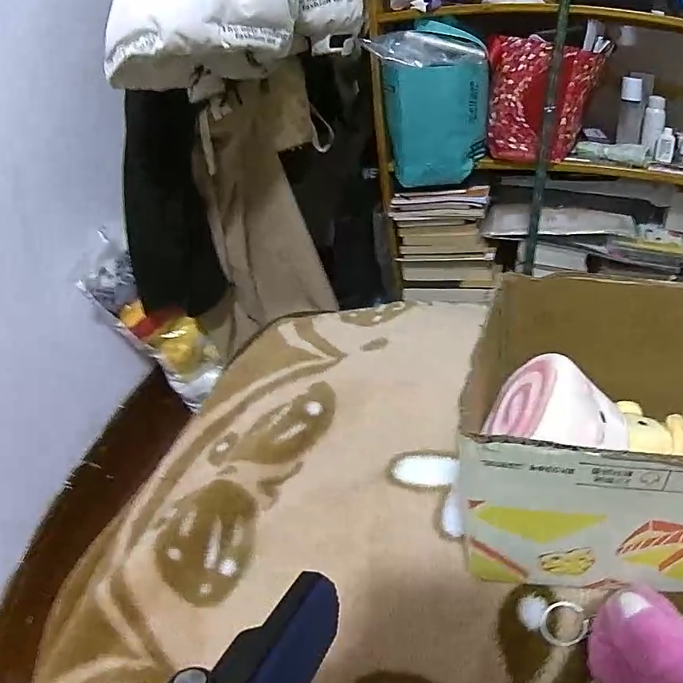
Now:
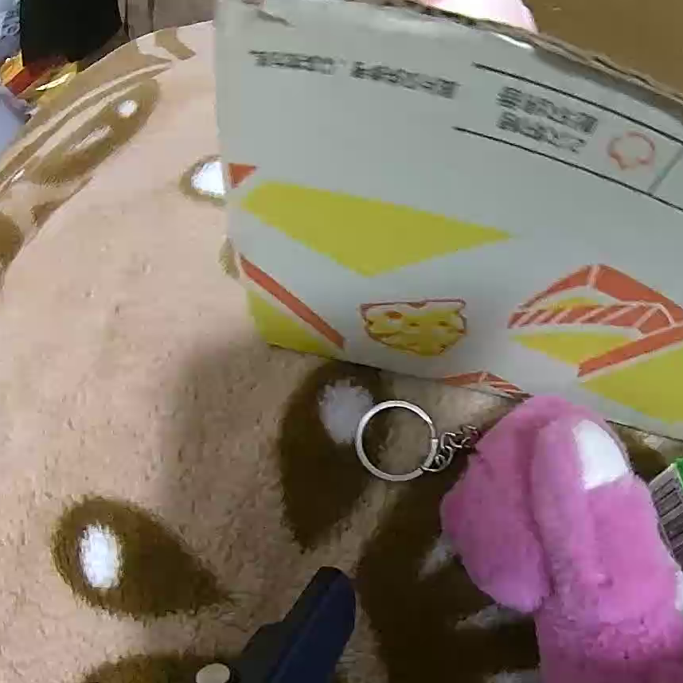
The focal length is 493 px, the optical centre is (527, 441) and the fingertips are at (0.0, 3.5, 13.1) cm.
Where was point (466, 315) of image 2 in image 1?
[593, 553]
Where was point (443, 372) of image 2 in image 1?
[586, 582]
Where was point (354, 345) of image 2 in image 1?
[535, 575]
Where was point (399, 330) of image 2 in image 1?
[559, 565]
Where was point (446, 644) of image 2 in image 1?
out of view
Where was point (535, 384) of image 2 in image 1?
[638, 579]
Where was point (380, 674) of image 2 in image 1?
out of view
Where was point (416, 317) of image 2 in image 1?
[568, 557]
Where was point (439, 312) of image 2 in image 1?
[579, 554]
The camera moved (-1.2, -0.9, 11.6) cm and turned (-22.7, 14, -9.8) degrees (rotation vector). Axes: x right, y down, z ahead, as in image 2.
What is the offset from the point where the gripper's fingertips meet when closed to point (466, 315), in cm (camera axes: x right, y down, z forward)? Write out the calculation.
Match in image 1: (593, 553)
Lens distortion: too large to triangulate
Depth by eye ≈ 11.5 cm
Right of the camera = (x - centre x) * depth / focal length = (466 - 527) * 11.5 / 493 = -1.4 cm
Down from the camera = (y - centre y) * depth / focal length = (315 - 441) * 11.5 / 493 = -2.9 cm
From the fingertips = (right, down, depth) - fingertips = (-1.4, -2.9, 11.5) - (0.0, 3.5, 13.1) = (-1.4, -6.4, -1.6) cm
If I closed now, would that point be between the fingertips? no
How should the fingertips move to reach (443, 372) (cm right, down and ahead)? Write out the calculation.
Match in image 1: (586, 582)
Lens distortion: too large to triangulate
Depth by eye ≈ 14.1 cm
Right of the camera = (x - centre x) * depth / focal length = (443 - 527) * 14.1 / 493 = -2.4 cm
Down from the camera = (y - centre y) * depth / focal length = (372 - 441) * 14.1 / 493 = -2.0 cm
From the fingertips = (right, down, depth) - fingertips = (-2.4, -2.0, 14.1) - (0.0, 3.5, 13.1) = (-2.4, -5.5, 1.0) cm
If I closed now, would that point be between the fingertips? no
